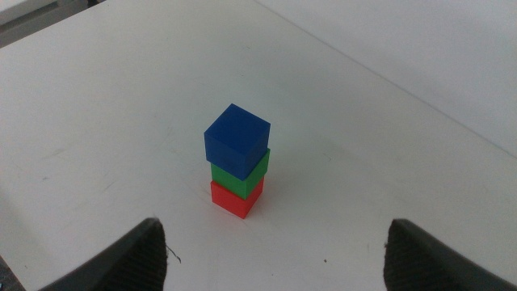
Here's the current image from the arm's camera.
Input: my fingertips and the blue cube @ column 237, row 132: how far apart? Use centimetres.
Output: 25.4
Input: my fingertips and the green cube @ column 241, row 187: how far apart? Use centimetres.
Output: 29.9
